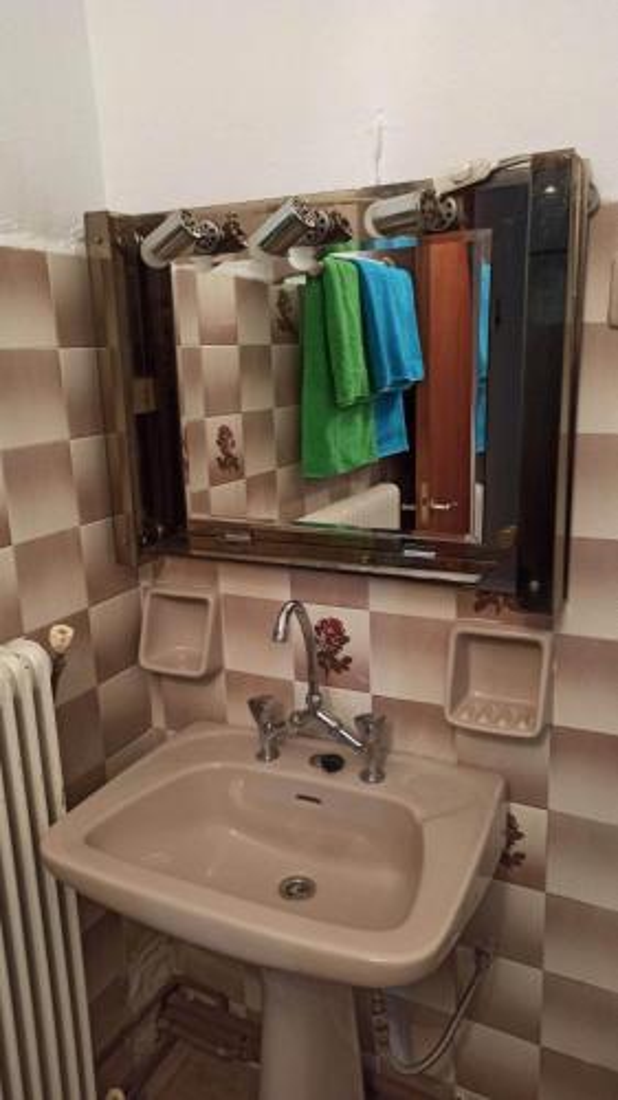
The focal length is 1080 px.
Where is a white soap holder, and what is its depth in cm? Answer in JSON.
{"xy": [498, 678], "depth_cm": 153.6}
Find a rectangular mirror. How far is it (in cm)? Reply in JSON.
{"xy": [385, 438], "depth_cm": 151.1}
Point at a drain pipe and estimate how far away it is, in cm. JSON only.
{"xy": [445, 1035], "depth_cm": 161.0}
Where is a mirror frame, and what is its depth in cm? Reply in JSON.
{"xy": [346, 546], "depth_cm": 156.6}
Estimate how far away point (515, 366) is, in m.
1.393
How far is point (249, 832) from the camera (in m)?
1.635
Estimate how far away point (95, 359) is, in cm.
164.9
